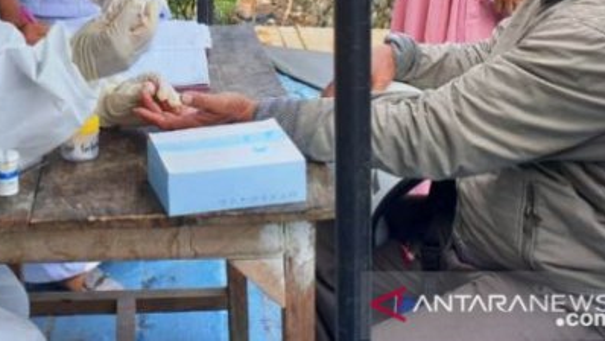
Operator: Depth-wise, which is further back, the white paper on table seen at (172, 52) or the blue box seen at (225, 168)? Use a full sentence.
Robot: For the white paper on table seen at (172, 52) versus the blue box seen at (225, 168), the deeper object is the white paper on table.
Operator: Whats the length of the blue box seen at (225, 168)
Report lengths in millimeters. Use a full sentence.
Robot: The estimate for the length of the blue box seen at (225, 168) is 215 mm.
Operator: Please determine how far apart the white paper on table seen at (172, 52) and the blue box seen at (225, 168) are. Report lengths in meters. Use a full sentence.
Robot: The segment joining the white paper on table seen at (172, 52) and the blue box seen at (225, 168) has a length of 0.578 m.
